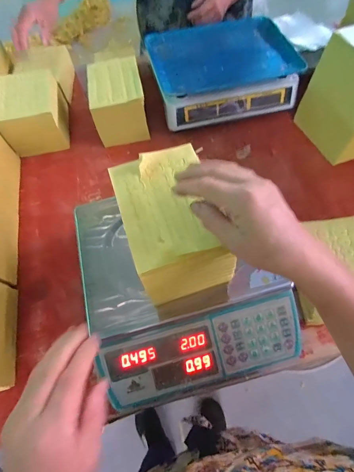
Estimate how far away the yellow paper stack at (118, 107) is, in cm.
66.9
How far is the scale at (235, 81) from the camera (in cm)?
70.1
